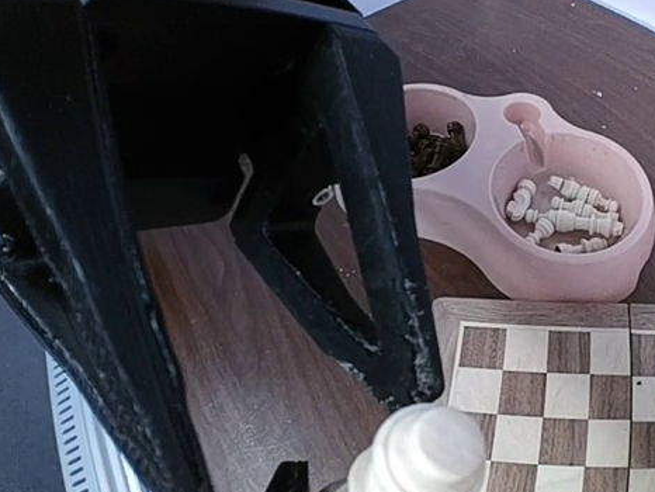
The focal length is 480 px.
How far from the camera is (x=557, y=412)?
26.4 cm

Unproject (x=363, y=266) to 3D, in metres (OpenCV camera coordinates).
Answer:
(0.007, 0.004, 0.092)

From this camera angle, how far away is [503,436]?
267mm

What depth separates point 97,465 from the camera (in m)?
0.35

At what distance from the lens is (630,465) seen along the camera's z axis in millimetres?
228

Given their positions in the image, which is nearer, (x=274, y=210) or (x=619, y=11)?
(x=274, y=210)

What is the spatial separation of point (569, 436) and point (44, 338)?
28.6cm

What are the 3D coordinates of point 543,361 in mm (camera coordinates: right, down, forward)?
(141, 77, 286)

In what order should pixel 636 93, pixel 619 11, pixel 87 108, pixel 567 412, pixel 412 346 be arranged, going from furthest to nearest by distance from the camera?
pixel 619 11
pixel 636 93
pixel 567 412
pixel 412 346
pixel 87 108

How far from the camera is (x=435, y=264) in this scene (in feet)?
1.26

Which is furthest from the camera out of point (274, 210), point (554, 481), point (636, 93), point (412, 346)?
point (636, 93)

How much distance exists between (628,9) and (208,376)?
2.285 ft

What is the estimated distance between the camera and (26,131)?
55 mm

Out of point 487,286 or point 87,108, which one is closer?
point 87,108

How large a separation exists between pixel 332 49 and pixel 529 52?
524mm

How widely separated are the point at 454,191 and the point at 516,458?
0.20 metres

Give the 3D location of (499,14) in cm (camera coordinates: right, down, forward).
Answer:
(24.0, -32.3, 58.4)

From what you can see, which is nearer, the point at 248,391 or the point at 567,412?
the point at 567,412

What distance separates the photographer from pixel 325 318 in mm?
107

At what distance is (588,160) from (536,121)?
0.06 metres

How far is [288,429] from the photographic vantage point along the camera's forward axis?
337 millimetres

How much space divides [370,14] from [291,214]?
0.64m

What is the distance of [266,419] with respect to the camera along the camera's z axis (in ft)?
1.14
